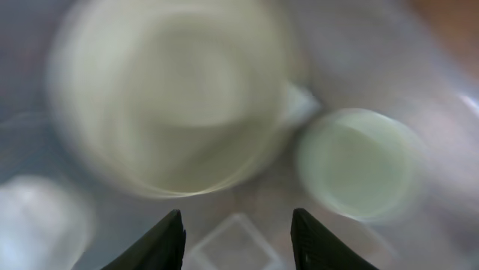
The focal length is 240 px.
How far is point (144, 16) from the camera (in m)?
0.239
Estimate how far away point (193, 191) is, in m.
0.209
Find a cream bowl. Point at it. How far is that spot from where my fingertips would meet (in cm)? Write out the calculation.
Where the fingertips would meet: at (238, 221), depth ~ 9.5 cm
Cream bowl: at (173, 98), depth ~ 26.4 cm
Ahead = object depth - fingertip depth = 26.4 - 9.5 = 16.9 cm
Right of the fingertips ~ -7.2 cm
Down from the fingertips ~ -7.4 cm
Distance = sqrt(ahead**2 + right**2 + down**2) = sqrt(16.9**2 + (-7.2)**2 + (-7.4)**2) = 19.8 cm
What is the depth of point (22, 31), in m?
0.289
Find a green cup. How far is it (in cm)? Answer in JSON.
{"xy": [359, 165], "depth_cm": 28.0}
